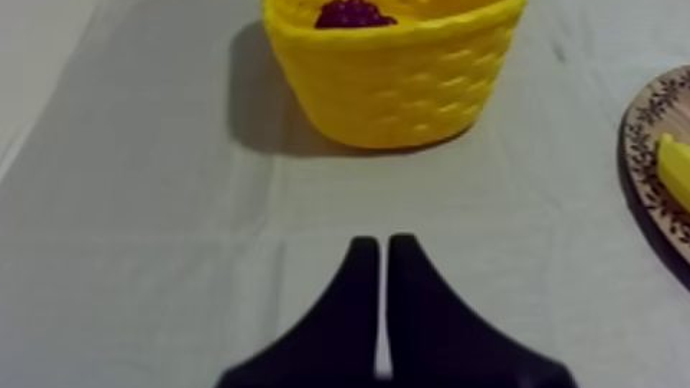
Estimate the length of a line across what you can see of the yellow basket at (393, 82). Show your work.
Real size ≈ 16.7 cm
Edges: (268, 31), (512, 31)
Size in pixels = 512 - 268 = 244 px
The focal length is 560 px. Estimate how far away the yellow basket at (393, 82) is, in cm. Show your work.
Distance = focal length * real size / size in pixels = 560 * 16.7 / 244 = 38.3 cm
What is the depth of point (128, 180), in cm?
41.2
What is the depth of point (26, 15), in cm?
47.5
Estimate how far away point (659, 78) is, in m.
0.463
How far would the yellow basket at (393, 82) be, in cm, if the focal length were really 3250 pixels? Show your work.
Distance = focal length * real size / size in pixels = 3250 * 16.7 / 244 = 222.4 cm
